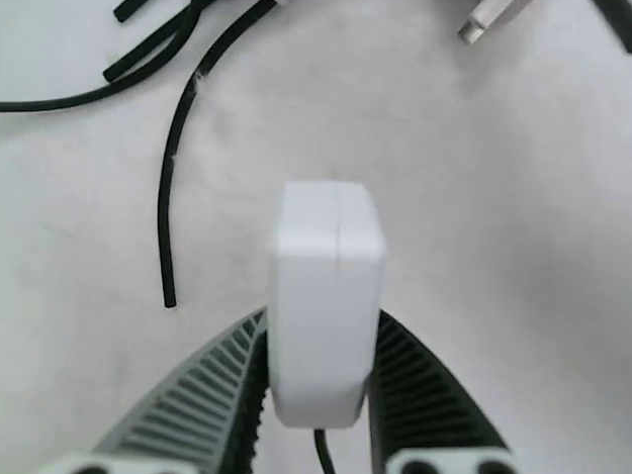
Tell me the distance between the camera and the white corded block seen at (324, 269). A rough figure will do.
9 cm

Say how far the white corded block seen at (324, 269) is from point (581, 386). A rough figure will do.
12 cm

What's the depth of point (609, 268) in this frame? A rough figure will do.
15 cm

